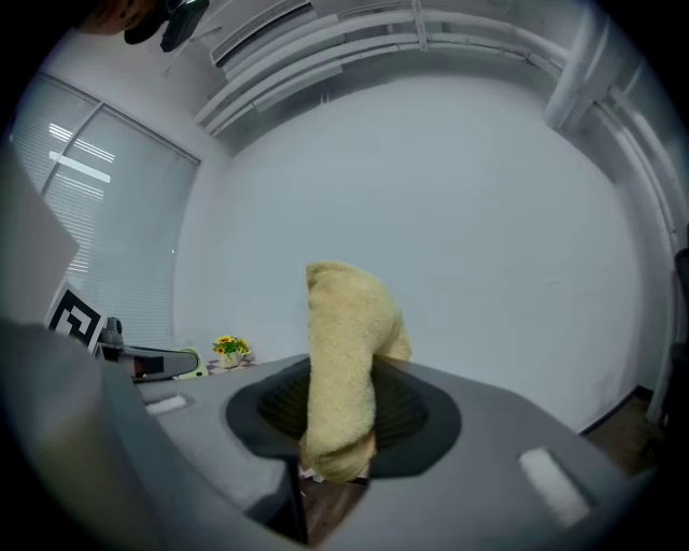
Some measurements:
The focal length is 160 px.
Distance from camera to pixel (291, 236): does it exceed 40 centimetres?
yes
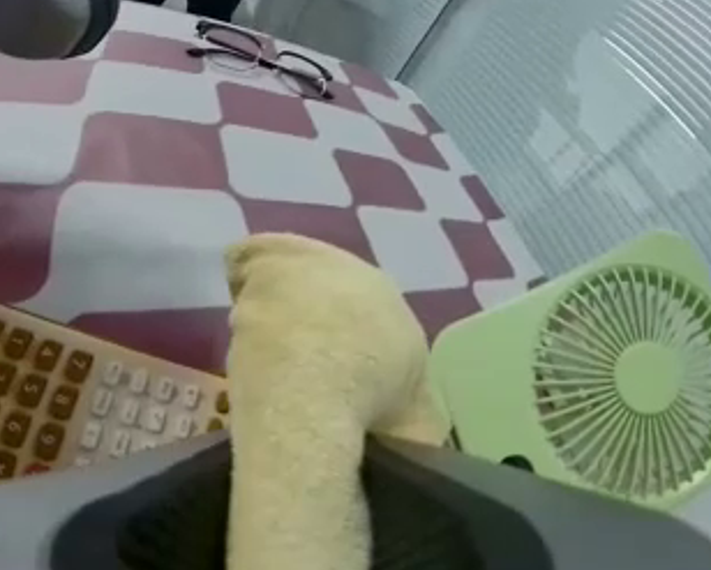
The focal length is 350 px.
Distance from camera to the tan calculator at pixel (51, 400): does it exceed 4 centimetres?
yes
